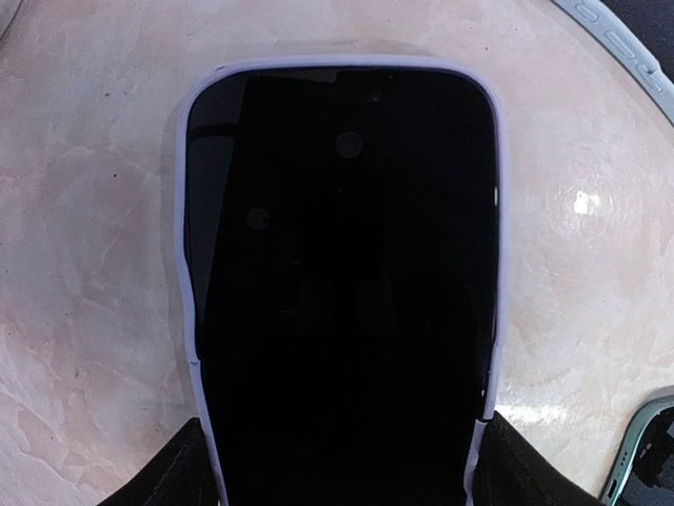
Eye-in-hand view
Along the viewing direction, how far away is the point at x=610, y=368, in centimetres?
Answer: 9cm
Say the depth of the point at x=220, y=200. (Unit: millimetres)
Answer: 85mm
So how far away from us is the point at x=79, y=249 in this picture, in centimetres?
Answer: 9cm
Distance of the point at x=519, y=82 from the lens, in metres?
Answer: 0.09m
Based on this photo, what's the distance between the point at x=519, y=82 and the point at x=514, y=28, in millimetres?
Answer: 17mm
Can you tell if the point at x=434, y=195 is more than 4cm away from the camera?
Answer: yes
